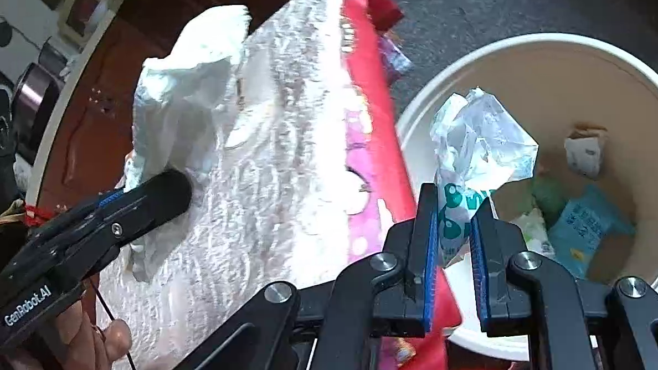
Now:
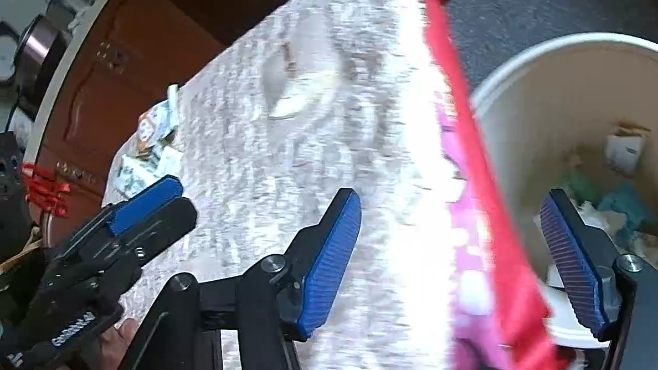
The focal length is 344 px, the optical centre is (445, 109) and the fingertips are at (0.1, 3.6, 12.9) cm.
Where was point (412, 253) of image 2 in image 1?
[312, 260]
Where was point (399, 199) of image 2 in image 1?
[306, 212]
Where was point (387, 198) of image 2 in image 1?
[297, 212]
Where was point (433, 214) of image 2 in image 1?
[331, 224]
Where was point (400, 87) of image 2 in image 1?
[316, 110]
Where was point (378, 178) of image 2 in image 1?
[293, 194]
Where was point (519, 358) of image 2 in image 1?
[411, 363]
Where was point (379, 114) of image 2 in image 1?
[298, 136]
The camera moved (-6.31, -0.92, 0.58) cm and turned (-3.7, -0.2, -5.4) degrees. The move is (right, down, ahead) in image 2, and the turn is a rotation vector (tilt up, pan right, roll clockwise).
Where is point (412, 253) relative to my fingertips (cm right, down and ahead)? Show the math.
In image 1: (312, 260)
Lens distortion: too large to triangulate
Depth by eye ~ 16.7 cm
Right of the camera ~ -1.7 cm
Down from the camera ~ 7.5 cm
From the fingertips = (right, down, depth) - fingertips = (-1.7, 7.5, 16.7) - (0.1, 3.6, 12.9) = (-1.8, 3.9, 3.8) cm
Between the fingers? no
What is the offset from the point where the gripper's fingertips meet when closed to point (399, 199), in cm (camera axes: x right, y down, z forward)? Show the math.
In image 1: (306, 212)
Lens distortion: too large to triangulate
Depth by eye ~ 19.3 cm
Right of the camera ~ -2.7 cm
Down from the camera ~ 5.2 cm
From the fingertips = (right, down, depth) - fingertips = (-2.7, 5.2, 19.3) - (0.1, 3.6, 12.9) = (-2.8, 1.6, 6.4) cm
Between the fingers? no
